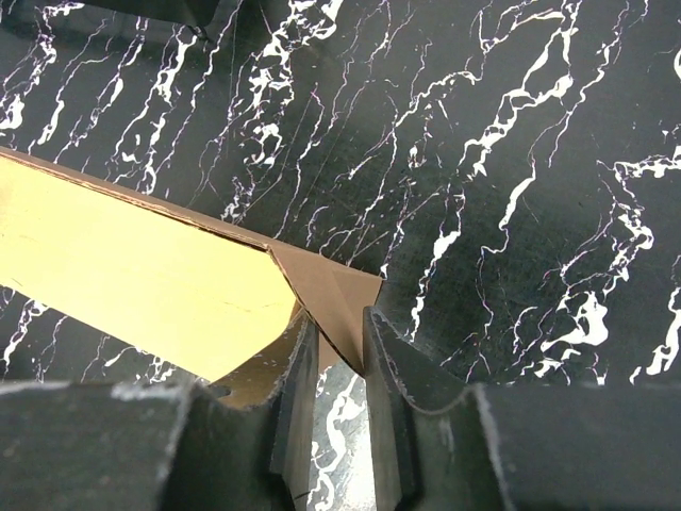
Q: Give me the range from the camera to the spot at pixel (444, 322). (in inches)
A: Around 13 inches.
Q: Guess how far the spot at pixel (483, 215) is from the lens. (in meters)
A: It's about 0.34 meters away.
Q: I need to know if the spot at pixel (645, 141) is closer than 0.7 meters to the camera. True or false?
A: True.
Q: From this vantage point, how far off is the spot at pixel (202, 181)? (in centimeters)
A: It's about 40 centimeters away.
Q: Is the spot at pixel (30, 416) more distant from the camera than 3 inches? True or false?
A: False.
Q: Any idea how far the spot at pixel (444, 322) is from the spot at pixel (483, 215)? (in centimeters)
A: Straight line: 9 centimeters.
